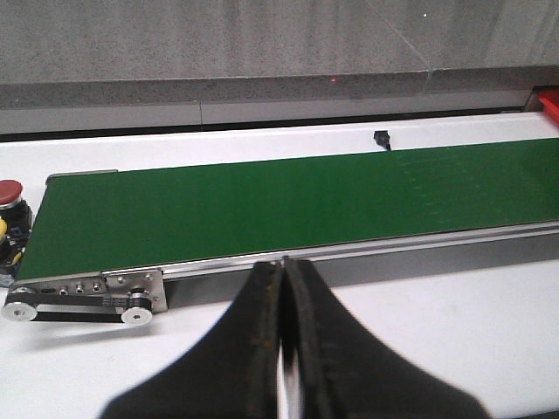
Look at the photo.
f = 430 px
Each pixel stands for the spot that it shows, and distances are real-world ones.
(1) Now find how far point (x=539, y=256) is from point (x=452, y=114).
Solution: 12.9 inches
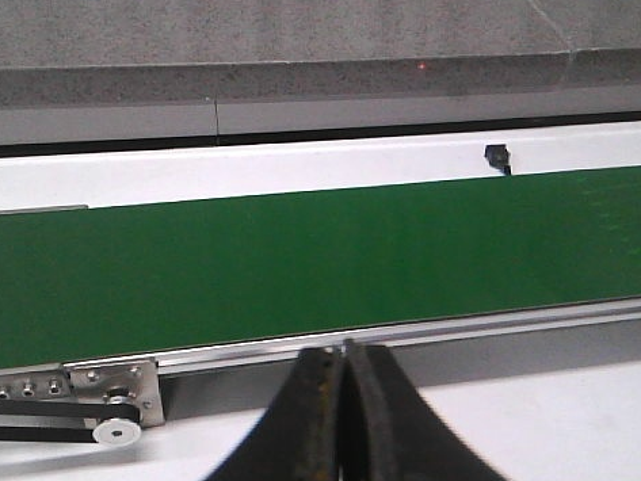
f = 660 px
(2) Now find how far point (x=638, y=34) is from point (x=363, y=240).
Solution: 17.1 inches
